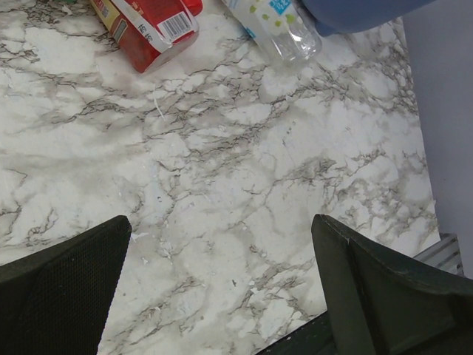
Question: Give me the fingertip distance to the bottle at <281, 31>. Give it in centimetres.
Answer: Roughly 31.0 cm

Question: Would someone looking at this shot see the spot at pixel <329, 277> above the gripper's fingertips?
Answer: No

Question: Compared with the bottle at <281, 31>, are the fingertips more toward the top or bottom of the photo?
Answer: Bottom

